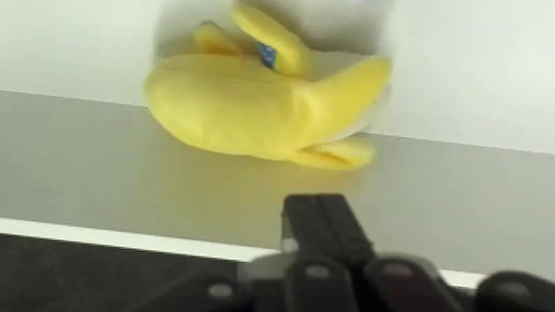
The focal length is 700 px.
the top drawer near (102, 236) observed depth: 35.7 centimetres
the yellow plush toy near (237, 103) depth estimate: 35.9 centimetres
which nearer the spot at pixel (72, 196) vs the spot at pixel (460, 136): the spot at pixel (72, 196)
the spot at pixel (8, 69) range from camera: 39.6 centimetres
